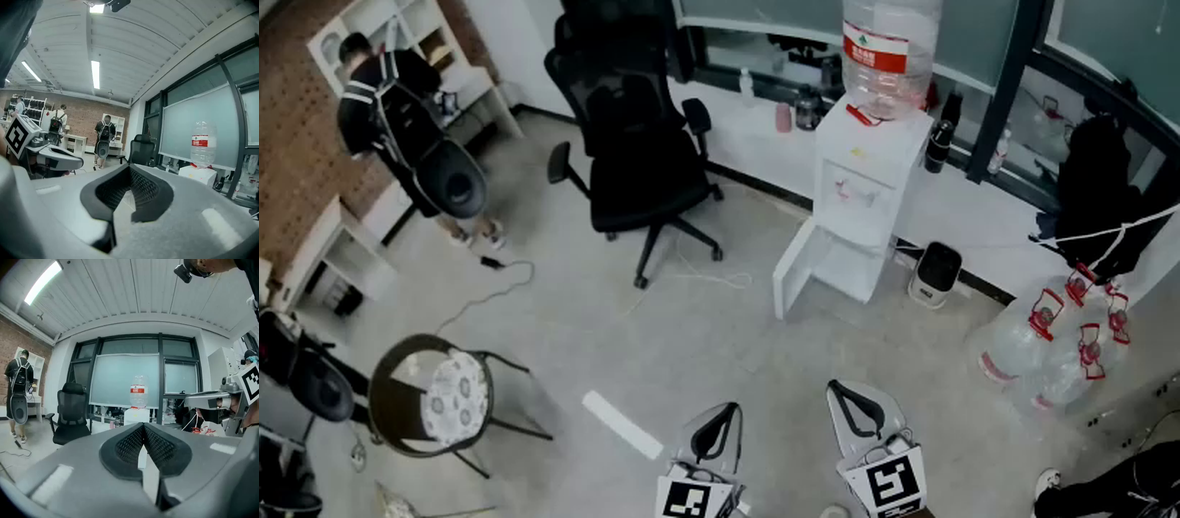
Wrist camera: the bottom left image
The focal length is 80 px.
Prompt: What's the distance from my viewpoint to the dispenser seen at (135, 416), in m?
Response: 0.832 m

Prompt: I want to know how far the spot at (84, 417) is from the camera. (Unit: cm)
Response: 118.4 cm

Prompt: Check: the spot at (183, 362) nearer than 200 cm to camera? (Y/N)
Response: Y

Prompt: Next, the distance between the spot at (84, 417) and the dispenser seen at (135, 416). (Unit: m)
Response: 0.904 m

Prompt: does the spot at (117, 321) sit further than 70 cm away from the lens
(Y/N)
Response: Y

